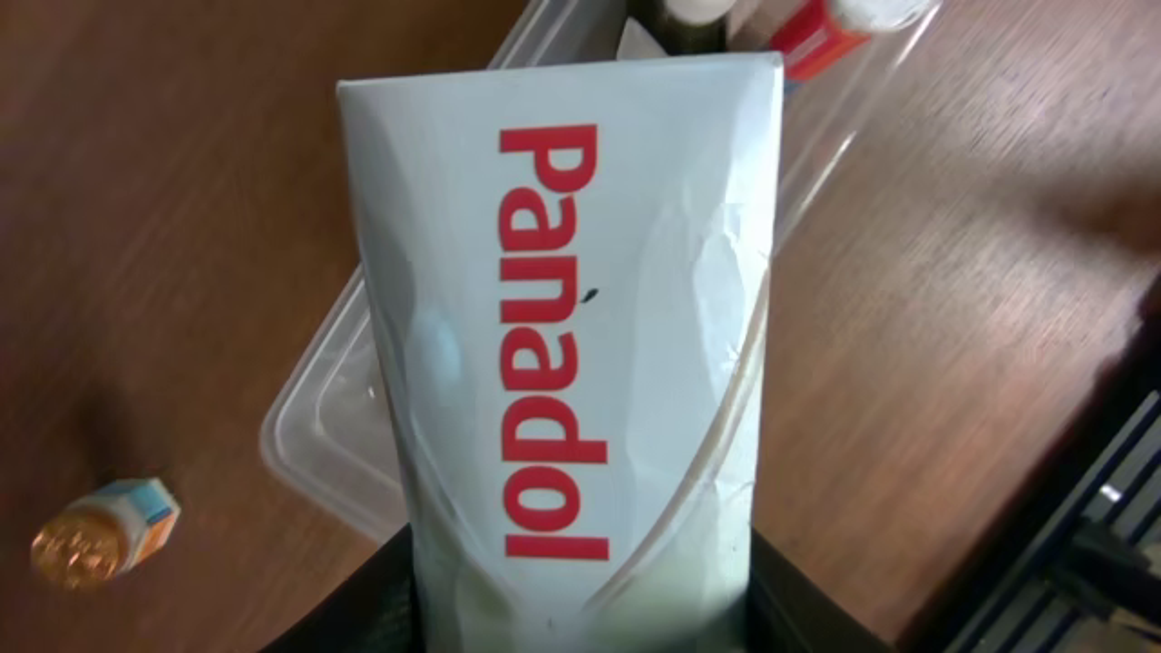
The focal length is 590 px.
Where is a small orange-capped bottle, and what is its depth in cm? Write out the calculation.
Pixel: (100, 534)
Endpoints: (80, 497), (129, 571)
Size in the image = sqrt((129 - 80)^2 + (571 - 497)^2) = 89 px
Real size: about 4.5 cm
Distance = focal length * real size / size in the image = 590 * 4.5 / 89 = 29.8 cm
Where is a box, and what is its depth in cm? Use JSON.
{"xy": [572, 311], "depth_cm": 6.3}
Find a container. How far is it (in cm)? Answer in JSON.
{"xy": [325, 436], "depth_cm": 25.9}
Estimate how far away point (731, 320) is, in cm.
6.2
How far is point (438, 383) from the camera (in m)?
0.065
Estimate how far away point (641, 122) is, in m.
0.060
